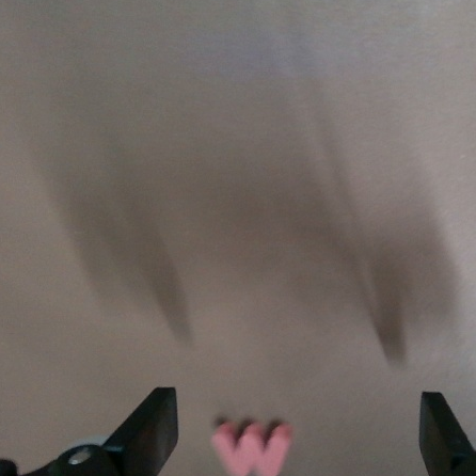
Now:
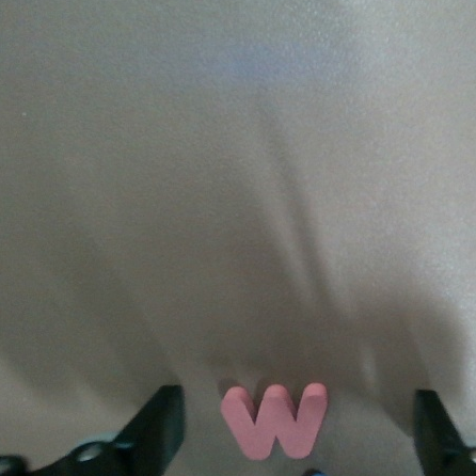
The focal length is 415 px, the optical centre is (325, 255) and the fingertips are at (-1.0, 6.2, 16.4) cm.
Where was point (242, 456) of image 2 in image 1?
out of view
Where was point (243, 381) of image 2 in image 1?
[231, 418]
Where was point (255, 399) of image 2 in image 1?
[238, 434]
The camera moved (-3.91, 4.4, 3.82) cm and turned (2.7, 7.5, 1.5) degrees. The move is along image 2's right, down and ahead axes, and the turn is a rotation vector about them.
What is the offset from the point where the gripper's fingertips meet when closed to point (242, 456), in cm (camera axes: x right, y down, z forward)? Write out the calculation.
In image 1: out of view, so can't triangulate
Estimated depth ~ 15.0 cm
Right of the camera = (x - centre x) * depth / focal length = (242 - 325) * 15.0 / 415 = -3.0 cm
Down from the camera = (y - centre y) * depth / focal length = (456 - 255) * 15.0 / 415 = 7.3 cm
From the fingertips = (right, down, depth) - fingertips = (-3.0, 7.3, 15.0) - (-1.0, 6.2, 16.4) = (-2.0, 1.1, -1.4) cm
Between the fingers? maybe
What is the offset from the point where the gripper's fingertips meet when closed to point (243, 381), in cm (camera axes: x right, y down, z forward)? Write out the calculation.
In image 1: (231, 418)
Lens distortion: small
Without the rotation = (231, 418) rotated by (-2.7, -7.5, -1.5) degrees = (174, 451)
Shift in y = 451 - 381 = 70 px
Pixels from centre = 451 - 255 = 196 px
Depth = (focal length * move down - pixels from centre * move ahead) / shift = (415 * 4.4 - 196 * 3.82) / 70 = (1826 - 748.72) / 70 = 1077.28 / 70 = 15.4 cm
Right of the camera = (x - centre x) * depth / focal length = (243 - 325) * 15.4 / 415 = -3.0 cm
Down from the camera = (y - centre y) * depth / focal length = (381 - 255) * 15.4 / 415 = 4.7 cm
From the fingertips = (right, down, depth) - fingertips = (-3.0, 4.7, 15.4) - (-1.0, 6.2, 16.4) = (-2.0, -1.5, -1.0) cm
Between the fingers? maybe
